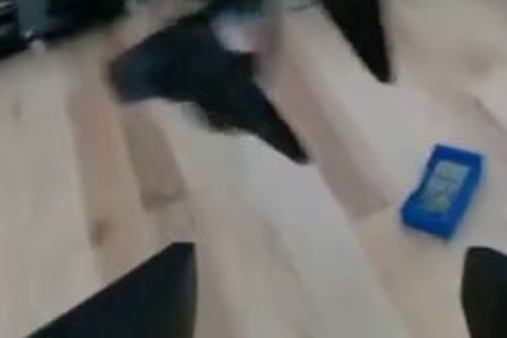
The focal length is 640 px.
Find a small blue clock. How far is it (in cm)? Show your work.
Position in the image: (435, 207)
Edges: (422, 179), (467, 202)
Size in the image = √((467 − 422)² + (202 − 179)²) = 51 px
Actual size ≈ 3.3 cm
Depth = focal length × actual size / size in the image = 640 × 3.3 / 51 = 41.4 cm
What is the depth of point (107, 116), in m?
0.567
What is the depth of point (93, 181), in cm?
51.6
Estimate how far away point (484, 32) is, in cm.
51.7
